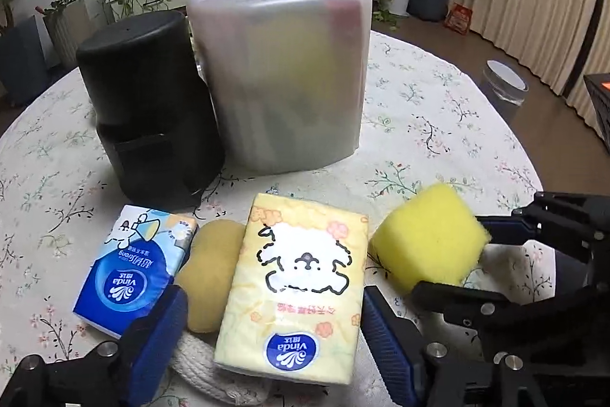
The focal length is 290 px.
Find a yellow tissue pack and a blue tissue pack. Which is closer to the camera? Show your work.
Yellow tissue pack: pixel (297, 286), depth ≈ 10.6 cm
Blue tissue pack: pixel (136, 265), depth ≈ 13.7 cm
Comparison: 10.6 < 13.7
Answer: yellow tissue pack
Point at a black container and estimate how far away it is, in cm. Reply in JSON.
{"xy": [151, 112], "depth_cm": 14.3}
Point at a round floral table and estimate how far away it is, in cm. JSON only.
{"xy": [438, 121], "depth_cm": 24.6}
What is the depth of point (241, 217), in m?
0.185
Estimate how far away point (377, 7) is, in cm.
183.6
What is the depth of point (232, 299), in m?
0.104
